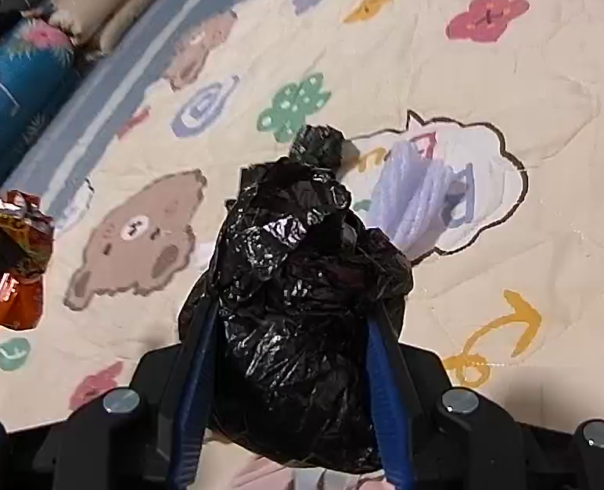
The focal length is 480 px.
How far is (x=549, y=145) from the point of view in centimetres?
28.7

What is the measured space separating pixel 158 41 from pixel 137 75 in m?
0.19

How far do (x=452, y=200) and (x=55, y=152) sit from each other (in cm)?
118.2

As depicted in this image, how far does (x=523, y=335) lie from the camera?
0.23 m

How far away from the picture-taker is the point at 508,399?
0.723ft

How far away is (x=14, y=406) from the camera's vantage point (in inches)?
18.33

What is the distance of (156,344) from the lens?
0.42 m

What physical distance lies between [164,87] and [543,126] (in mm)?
673

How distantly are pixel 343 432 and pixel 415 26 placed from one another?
0.45 metres

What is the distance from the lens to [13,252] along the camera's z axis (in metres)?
0.27

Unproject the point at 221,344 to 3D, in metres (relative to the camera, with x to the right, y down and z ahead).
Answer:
(-0.020, 0.025, 0.115)

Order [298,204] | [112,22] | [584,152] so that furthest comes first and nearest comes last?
[112,22] > [584,152] > [298,204]

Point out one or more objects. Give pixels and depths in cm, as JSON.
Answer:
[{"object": "quilt", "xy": [561, 70], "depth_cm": 31.1}, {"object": "black trash bag", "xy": [296, 297], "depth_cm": 10.9}]

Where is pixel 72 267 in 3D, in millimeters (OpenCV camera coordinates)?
(-306, 37, 594)

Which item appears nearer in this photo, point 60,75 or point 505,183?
point 505,183

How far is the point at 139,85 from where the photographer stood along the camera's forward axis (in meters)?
1.06

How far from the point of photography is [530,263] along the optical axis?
10.06 inches

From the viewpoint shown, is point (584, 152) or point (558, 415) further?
point (584, 152)
